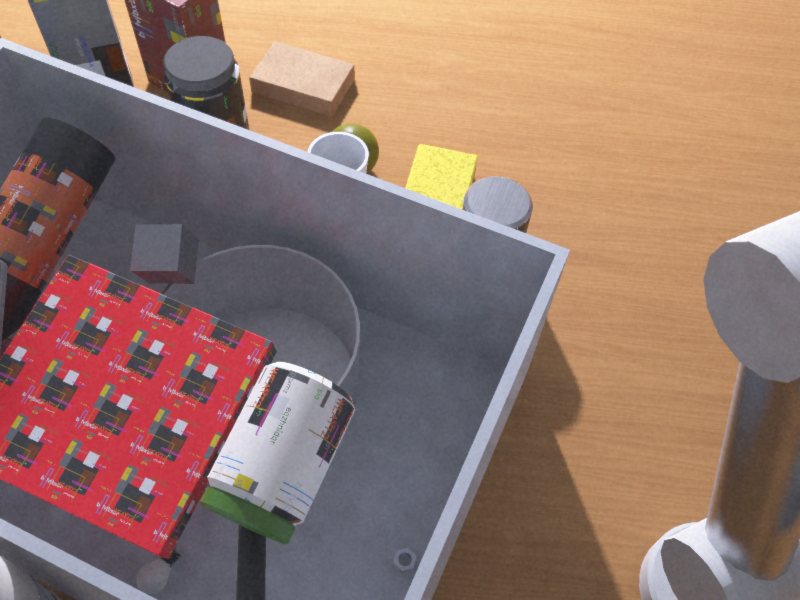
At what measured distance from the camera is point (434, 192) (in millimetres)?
961

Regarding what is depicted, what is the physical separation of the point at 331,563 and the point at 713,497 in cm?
34.6

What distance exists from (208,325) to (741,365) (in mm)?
430

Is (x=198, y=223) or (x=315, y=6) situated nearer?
(x=198, y=223)

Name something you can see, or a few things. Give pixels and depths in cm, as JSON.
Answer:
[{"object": "bulb", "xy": [156, 574], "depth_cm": 72.7}]

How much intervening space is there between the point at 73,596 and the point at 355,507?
26.3cm

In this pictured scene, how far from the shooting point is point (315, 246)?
2.796 feet

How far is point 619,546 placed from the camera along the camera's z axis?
782 millimetres

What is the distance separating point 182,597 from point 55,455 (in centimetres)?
18.1

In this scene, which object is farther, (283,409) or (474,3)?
(474,3)

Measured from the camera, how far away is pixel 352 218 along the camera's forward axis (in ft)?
2.569

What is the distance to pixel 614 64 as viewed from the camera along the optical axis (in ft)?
3.776

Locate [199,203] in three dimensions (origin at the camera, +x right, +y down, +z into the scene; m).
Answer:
(-0.218, -0.105, 0.886)

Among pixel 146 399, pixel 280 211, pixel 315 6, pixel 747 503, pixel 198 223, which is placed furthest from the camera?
pixel 315 6

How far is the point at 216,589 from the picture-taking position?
74.6 cm

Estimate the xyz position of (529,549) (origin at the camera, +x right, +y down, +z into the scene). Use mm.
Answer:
(124, 238, 778)

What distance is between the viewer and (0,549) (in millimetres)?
653

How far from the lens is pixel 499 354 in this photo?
33.98 inches
